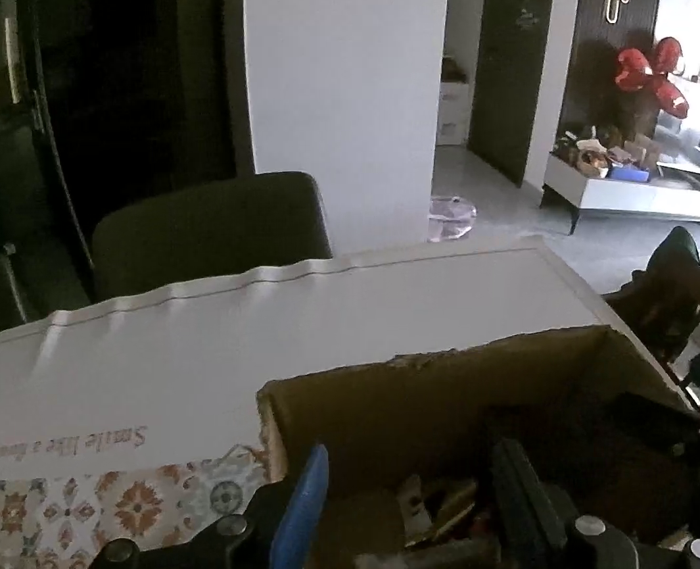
* **point 688,196 z-depth:** 2.04 m
* **point 449,160 distance to camera:** 3.10 m
* **point 387,268 camera depth:** 0.56 m
